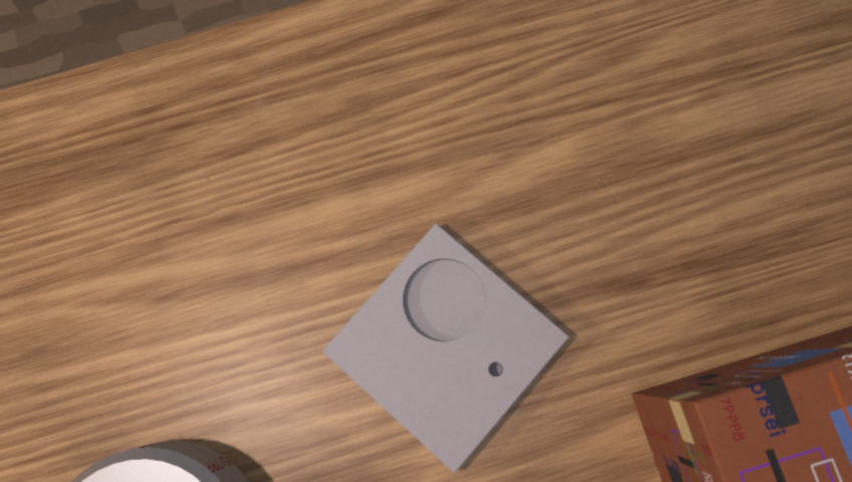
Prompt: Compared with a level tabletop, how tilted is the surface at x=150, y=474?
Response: Roughly 0 degrees

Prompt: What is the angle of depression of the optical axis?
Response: Roughly 79 degrees

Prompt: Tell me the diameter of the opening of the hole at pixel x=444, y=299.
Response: Roughly 4 cm

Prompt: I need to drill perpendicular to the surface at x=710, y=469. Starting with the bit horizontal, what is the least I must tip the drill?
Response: Roughly 0 degrees

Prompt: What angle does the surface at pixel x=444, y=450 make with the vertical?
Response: Roughly 90 degrees

